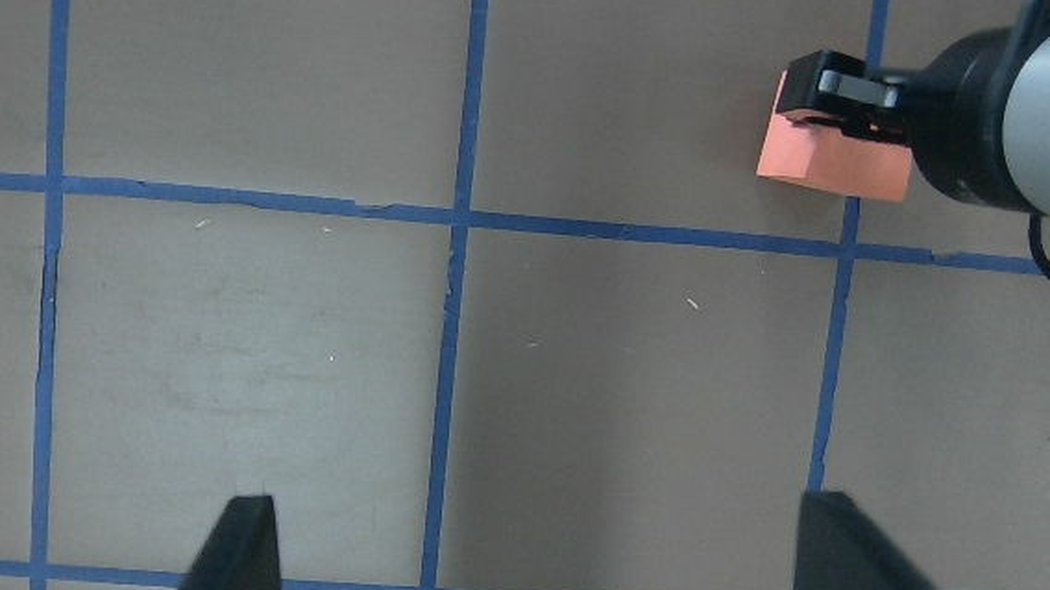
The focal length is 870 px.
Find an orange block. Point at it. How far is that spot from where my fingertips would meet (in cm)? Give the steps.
Where the fingertips would meet: pixel (536, 510), depth ~ 15.9 cm
Orange block: pixel (814, 156), depth ~ 46.5 cm
Ahead = object depth - fingertip depth = 46.5 - 15.9 = 30.6 cm
Right of the fingertips ~ 17.2 cm
Down from the fingertips ~ -11.6 cm
Straight-line distance = sqrt(ahead**2 + right**2 + down**2) = sqrt(30.6**2 + 17.2**2 + (-11.6)**2) = 37.0 cm
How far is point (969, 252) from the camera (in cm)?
53.7
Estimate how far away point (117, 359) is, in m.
0.517
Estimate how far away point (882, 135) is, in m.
0.399
